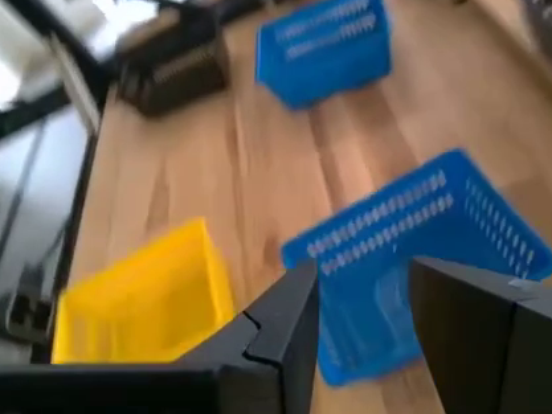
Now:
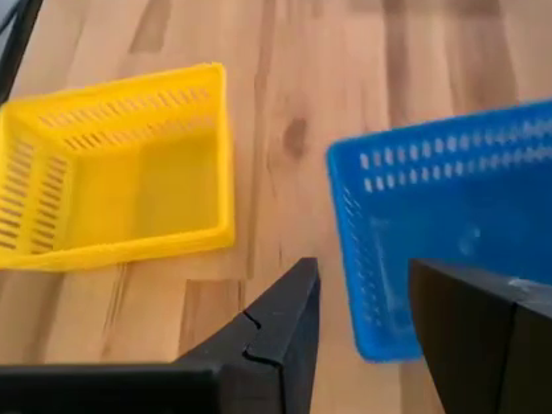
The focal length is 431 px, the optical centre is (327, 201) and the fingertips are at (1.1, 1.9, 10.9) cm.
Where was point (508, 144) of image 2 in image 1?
[416, 203]
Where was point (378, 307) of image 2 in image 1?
[344, 356]
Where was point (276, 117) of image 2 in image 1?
[255, 244]
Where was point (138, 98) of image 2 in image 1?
[153, 259]
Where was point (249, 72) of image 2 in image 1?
[230, 217]
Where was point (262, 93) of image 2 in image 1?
[242, 229]
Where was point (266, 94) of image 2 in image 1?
[245, 229]
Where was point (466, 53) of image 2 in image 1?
[378, 153]
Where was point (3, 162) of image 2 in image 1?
[67, 334]
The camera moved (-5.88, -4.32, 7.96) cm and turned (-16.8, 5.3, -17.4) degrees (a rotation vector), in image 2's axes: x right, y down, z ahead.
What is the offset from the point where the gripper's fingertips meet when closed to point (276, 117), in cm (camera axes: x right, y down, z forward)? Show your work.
Same point in image 1: (255, 244)
Lens distortion: small
With the camera's turn undone = (255, 244) rotated by (16.8, -5.3, 17.4) degrees = (221, 87)
Shift in x = 221 - 276 = -55 px
Pixels from centre = 221 - 327 = -106 px
Depth = (focal length × move right - pixels from centre × move ahead) / shift = (431 × (-5.88) - (-106) × 7.96) / (-55) = (-2534.28 - (-843.76)) / (-55) = -1690.52 / (-55) = 30.7 cm
Right of the camera = (x - centre x) × depth / focal length = (276 - 327) × 30.7 / 431 = -3.6 cm
Down from the camera = (y - centre y) × depth / focal length = (117 - 201) × 30.7 / 431 = -6.0 cm
From the fingertips = (right, down, depth) - fingertips = (-3.6, -6.0, 30.7) - (1.1, 1.9, 10.9) = (-4.7, -7.9, 19.8) cm
Between the fingers? no
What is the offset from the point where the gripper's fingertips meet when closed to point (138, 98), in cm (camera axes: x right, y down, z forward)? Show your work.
Same point in image 1: (153, 259)
Lens distortion: small
With the camera's turn undone = (153, 259) rotated by (16.8, -5.3, 17.4) degrees = (110, 68)
Shift in y = 68 - 98 = -30 px
Pixels from centre = 68 - 201 = -133 px
Depth = (focal length × move down - pixels from centre × move ahead) / shift = (431 × (-4.32) - (-133) × 7.96) / (-30) = (-1861.92 - (-1058.68)) / (-30) = -803.24 / (-30) = 26.8 cm
Right of the camera = (x - centre x) × depth / focal length = (138 - 327) × 26.8 / 431 = -11.8 cm
Down from the camera = (y - centre y) × depth / focal length = (98 - 201) × 26.8 / 431 = -6.4 cm
From the fingertips = (right, down, depth) - fingertips = (-11.8, -6.4, 26.8) - (1.1, 1.9, 10.9) = (-12.9, -8.3, 15.9) cm
Between the fingers? no
